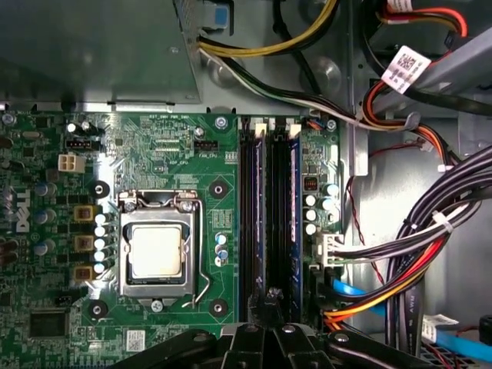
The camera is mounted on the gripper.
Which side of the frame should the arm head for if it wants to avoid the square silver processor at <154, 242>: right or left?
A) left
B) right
B
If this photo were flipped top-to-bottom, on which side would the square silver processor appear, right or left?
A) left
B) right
A
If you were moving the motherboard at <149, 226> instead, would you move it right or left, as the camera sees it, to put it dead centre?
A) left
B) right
B
